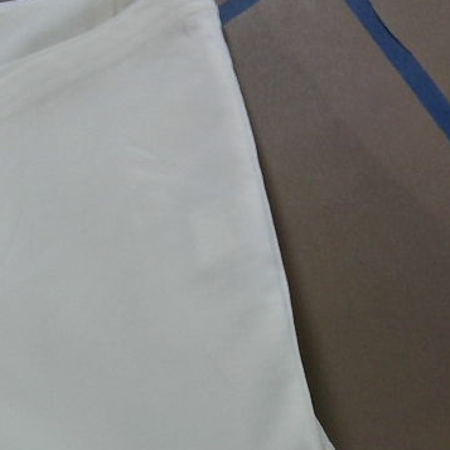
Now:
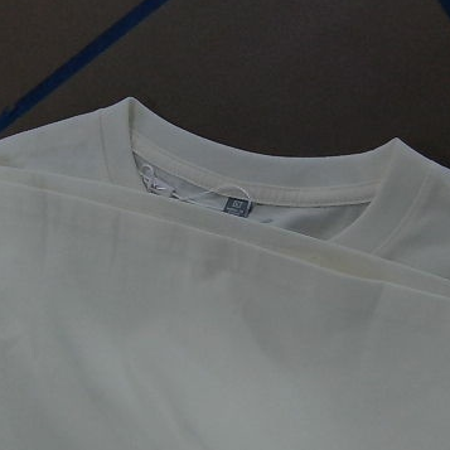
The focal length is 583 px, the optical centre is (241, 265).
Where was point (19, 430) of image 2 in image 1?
out of view
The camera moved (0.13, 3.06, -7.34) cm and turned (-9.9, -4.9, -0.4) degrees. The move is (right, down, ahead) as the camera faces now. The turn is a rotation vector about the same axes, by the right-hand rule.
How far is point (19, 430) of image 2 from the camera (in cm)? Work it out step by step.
In image 1: out of view, so can't triangulate
Depth ≈ 39.3 cm
